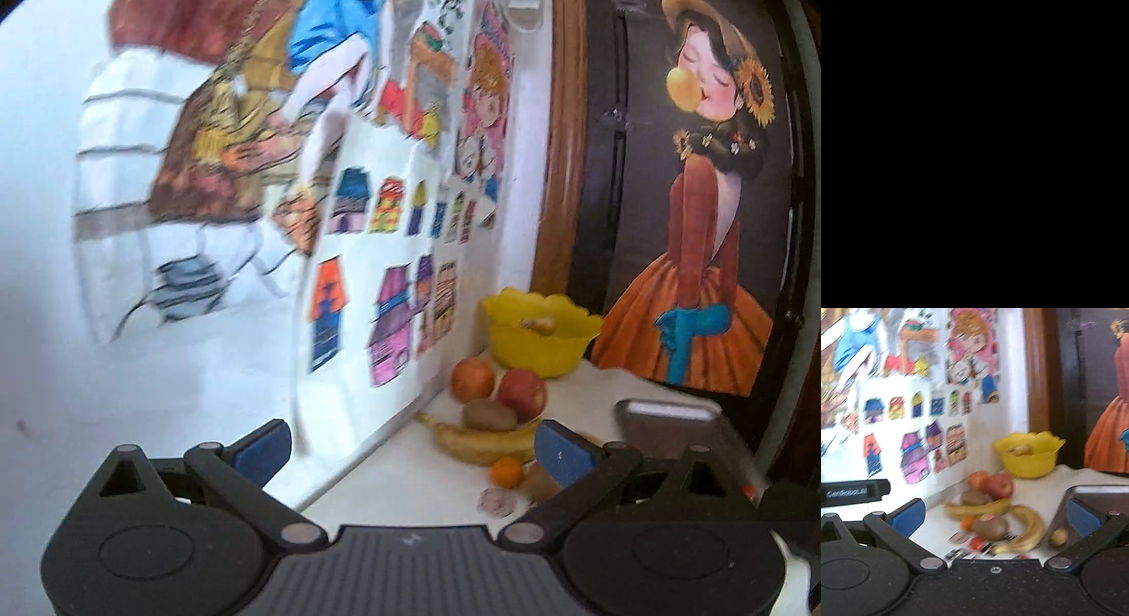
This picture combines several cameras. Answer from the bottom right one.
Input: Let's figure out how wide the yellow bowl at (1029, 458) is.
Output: About 18.5 centimeters.
